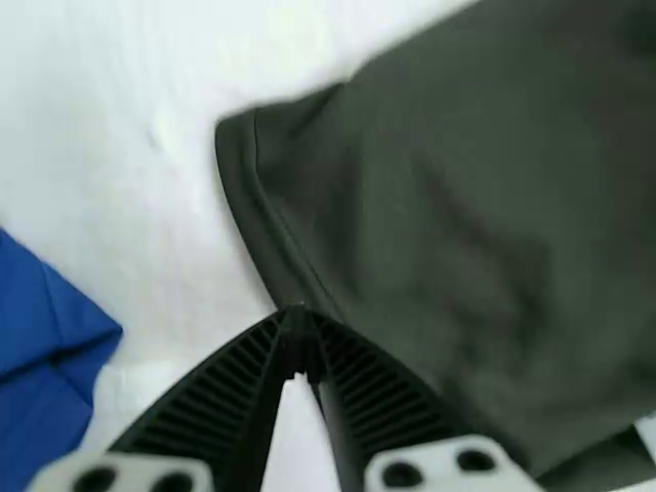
Question: Estimate how far from the lens pixel 22,240 is. Measure in cm.
Answer: 18.6 centimeters

Question: Is the separation between pixel 403,82 and the camera under 30 centimeters?
Answer: yes

Question: What's the distance to pixel 534,435 from the camera position? Measure in cm.
Answer: 15.4 centimeters

